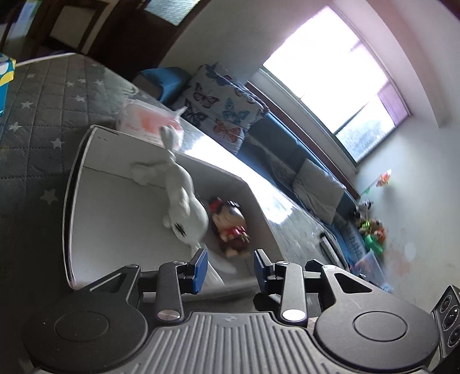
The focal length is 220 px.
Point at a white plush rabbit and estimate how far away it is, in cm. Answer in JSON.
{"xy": [187, 218], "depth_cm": 25.5}
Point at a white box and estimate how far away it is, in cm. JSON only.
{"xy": [112, 225], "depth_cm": 22.1}
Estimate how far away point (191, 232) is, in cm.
26.0
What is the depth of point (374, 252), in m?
1.840
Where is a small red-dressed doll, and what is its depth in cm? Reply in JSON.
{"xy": [227, 220], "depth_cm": 31.6}
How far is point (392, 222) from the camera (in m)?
1.957
